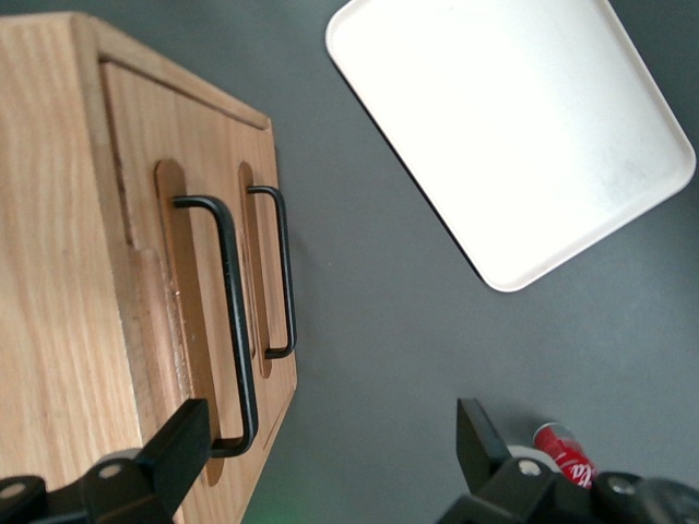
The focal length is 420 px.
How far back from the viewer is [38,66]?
0.18 m

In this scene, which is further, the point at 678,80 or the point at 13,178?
the point at 678,80

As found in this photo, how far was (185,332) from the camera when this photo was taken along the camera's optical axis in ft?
0.81

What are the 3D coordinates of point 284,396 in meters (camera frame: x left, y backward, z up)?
(0.083, -0.496, -0.159)

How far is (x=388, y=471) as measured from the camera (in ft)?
1.93

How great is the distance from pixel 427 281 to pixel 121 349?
0.39 m

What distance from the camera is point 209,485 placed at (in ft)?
0.87

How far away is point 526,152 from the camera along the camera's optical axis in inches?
19.19

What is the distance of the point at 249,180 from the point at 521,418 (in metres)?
0.46

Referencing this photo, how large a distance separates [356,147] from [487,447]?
43.7cm

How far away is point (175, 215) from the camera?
0.797 feet

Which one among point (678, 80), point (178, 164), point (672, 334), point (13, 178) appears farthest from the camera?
point (672, 334)

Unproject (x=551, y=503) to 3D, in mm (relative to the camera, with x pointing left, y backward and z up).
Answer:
(-41, -87, -51)

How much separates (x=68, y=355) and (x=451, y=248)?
413mm

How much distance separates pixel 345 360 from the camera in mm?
559

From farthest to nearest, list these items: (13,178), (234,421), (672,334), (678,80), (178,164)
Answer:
(672,334), (678,80), (234,421), (178,164), (13,178)

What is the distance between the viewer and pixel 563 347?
1.749ft

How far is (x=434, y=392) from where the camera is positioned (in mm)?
559

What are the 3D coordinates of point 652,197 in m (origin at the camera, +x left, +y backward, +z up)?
(-0.348, -0.487, 0.077)

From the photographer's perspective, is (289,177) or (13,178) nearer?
(13,178)

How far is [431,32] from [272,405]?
1.458ft

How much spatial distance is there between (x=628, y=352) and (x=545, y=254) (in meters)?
0.17
